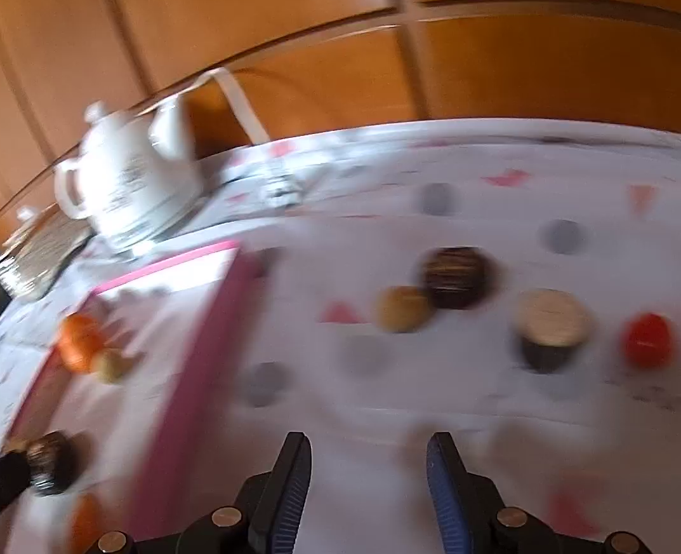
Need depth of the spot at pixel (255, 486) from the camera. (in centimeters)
8.4
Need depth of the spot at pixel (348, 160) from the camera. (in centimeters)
42.1
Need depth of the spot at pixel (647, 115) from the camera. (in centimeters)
29.3
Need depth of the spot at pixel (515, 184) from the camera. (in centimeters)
26.2
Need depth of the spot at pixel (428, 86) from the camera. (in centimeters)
38.6
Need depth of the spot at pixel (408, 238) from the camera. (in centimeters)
26.9
